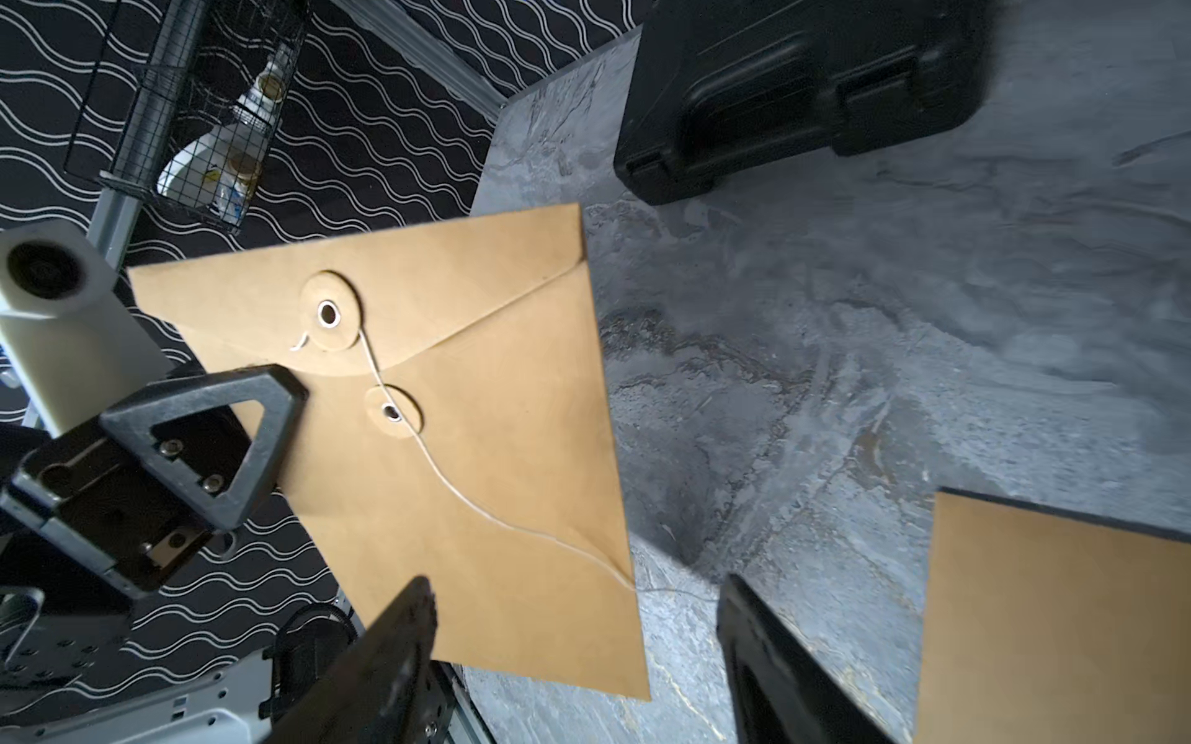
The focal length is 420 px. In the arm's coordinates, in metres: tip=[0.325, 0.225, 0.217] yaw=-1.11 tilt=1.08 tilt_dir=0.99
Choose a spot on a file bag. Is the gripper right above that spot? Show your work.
File bag: at (502, 451)
Where the gripper would land: (835, 576)
Gap right in the image ≈ -0.053 m
Gap up in the image ≈ 0.042 m
Image right, in the arm's axes = (cos(yaw), sin(yaw)) = (cos(-1.11), sin(-1.11)) = (0.445, -0.896)
Image up, in the arm's axes = (-sin(yaw), cos(yaw)) = (0.896, 0.445)
Move = gap right * image right + gap up * image up = -0.053 * (0.445, -0.896) + 0.042 * (0.896, 0.445) = (0.014, 0.066) m
Target = tip + move = (0.325, 0.225) + (0.014, 0.066) = (0.339, 0.291) m
Length of the move = sqrt(0.014^2 + 0.066^2) = 0.067 m
Lined up (within 0.02 m)? 0.067 >= 0.02, so no
